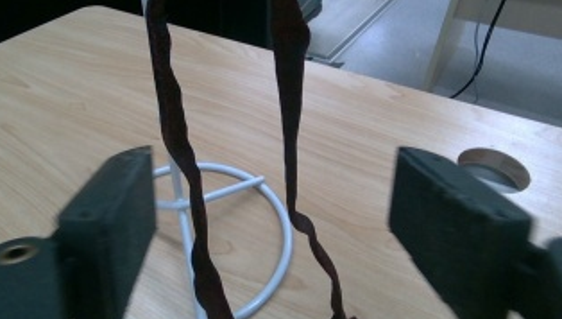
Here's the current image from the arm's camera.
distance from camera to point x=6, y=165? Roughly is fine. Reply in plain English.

Point x=6, y=165 sits 29 cm from the camera.

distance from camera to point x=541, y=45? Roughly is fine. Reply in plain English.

Point x=541, y=45 sits 196 cm from the camera.

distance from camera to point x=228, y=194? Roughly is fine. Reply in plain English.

Point x=228, y=194 sits 26 cm from the camera.

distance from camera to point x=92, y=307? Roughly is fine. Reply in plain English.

Point x=92, y=307 sits 7 cm from the camera.

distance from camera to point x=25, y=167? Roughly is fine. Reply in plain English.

Point x=25, y=167 sits 29 cm from the camera.

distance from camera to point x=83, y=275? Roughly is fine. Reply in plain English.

Point x=83, y=275 sits 6 cm from the camera.

